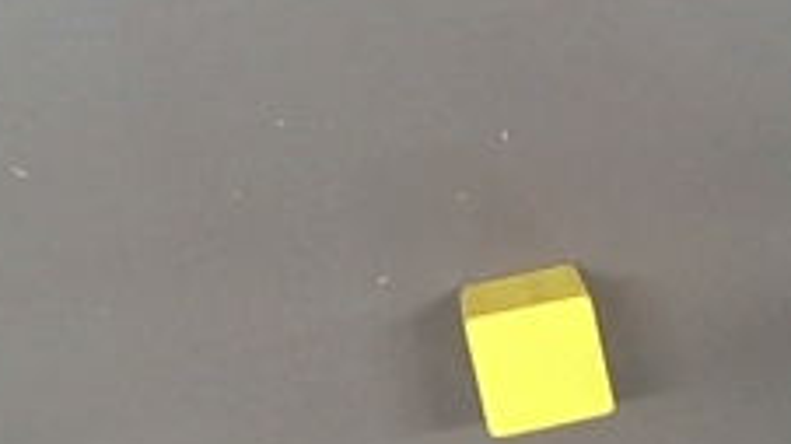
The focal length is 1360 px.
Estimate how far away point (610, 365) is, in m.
0.57
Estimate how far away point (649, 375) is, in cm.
56.9
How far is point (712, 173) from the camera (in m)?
0.55
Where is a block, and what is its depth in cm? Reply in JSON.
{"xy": [537, 354], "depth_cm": 51.7}
